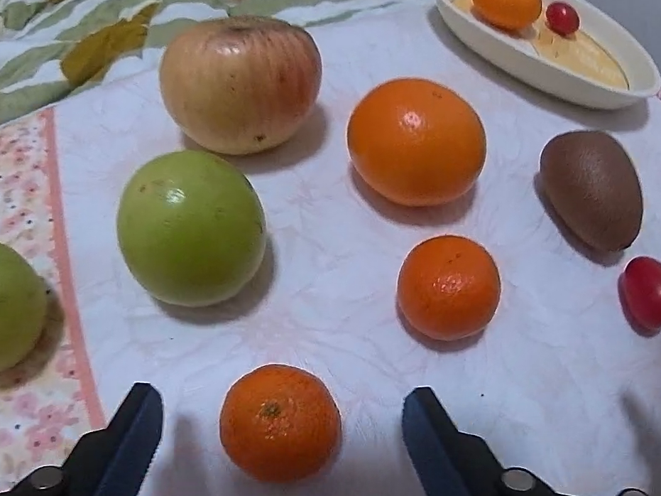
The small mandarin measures 4 cm across.
